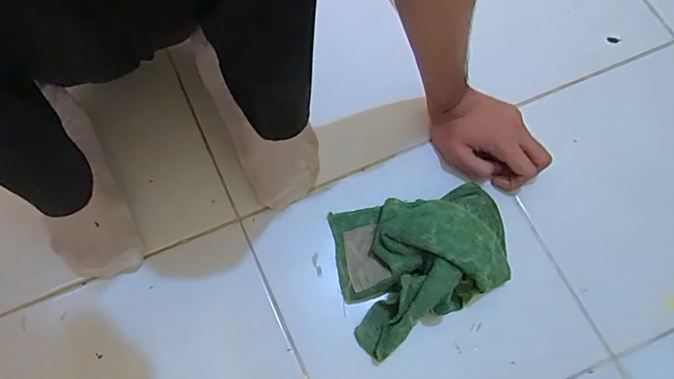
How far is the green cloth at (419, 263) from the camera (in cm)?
47.6
